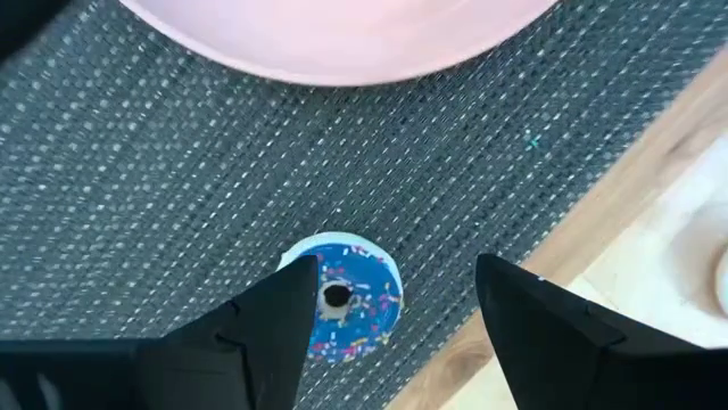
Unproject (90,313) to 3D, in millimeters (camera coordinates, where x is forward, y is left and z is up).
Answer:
(153, 116, -44)

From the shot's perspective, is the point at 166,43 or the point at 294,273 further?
the point at 166,43

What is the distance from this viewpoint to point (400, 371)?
162 millimetres

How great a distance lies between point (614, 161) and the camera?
0.149m

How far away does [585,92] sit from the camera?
5.67 inches

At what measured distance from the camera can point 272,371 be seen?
2.78 inches

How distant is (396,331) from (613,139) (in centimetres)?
11.9

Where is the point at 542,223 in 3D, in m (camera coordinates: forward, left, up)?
(0.152, -0.073, -0.006)

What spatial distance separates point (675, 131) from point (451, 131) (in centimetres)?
9.2

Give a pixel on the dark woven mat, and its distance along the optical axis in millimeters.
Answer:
[171,205], 146 millimeters

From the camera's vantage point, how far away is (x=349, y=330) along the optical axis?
13.7cm

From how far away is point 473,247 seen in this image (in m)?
0.153

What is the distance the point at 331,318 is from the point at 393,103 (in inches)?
3.36

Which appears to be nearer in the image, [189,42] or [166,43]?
[189,42]

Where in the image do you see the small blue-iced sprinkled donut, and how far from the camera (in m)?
(342,297), 0.137 m

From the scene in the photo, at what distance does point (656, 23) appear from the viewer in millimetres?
141

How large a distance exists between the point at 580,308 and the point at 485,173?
0.084 metres

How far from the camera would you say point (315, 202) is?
0.148m

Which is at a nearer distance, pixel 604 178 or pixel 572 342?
pixel 572 342
